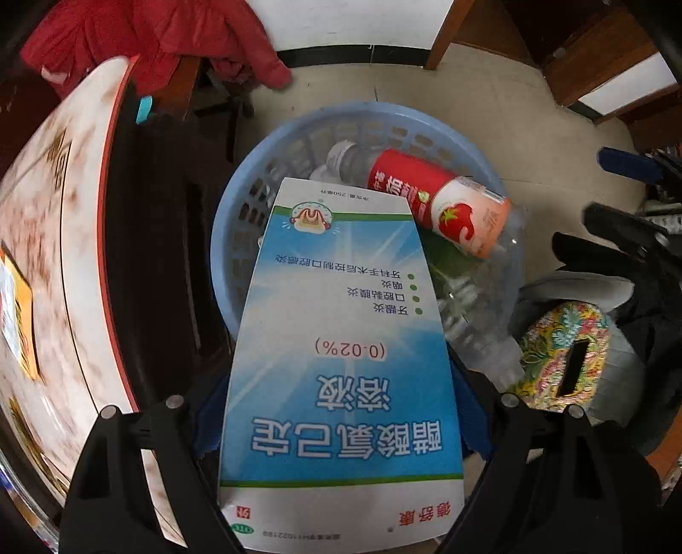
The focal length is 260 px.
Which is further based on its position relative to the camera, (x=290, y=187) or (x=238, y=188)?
(x=238, y=188)

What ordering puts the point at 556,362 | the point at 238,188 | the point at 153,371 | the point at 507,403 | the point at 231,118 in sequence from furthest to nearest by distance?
the point at 231,118 > the point at 556,362 > the point at 238,188 > the point at 153,371 > the point at 507,403

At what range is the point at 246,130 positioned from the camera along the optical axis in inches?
32.40

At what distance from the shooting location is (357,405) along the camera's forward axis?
0.248 ft

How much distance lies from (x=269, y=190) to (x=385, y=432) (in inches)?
8.21

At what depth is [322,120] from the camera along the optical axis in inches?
7.40

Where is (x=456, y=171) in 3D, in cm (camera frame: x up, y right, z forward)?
(9.7, 10.9, 21.0)

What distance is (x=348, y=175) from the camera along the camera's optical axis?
209 millimetres

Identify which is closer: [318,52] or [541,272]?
[318,52]

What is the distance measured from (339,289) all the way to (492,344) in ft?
0.434

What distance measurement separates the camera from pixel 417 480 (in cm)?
6.0

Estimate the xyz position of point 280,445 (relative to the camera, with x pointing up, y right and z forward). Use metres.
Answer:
(-0.049, -0.017, 0.063)

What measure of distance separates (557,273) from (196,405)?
60.8 centimetres

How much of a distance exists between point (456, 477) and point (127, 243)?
20.5 cm

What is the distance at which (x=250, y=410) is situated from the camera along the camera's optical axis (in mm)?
69

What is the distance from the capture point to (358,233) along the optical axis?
127 mm

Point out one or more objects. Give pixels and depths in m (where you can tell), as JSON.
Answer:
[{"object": "yellow packet", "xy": [19, 311]}, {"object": "marble-pattern table", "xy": [51, 256]}, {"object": "blue-and-white carton box", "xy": [341, 350], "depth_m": 0.088}, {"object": "floral cushion stool", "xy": [563, 350]}, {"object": "red tomato-juice bottle", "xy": [439, 205], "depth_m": 0.172}, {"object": "light-blue trash basket", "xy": [230, 222], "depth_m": 0.192}]

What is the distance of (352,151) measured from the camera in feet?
0.691
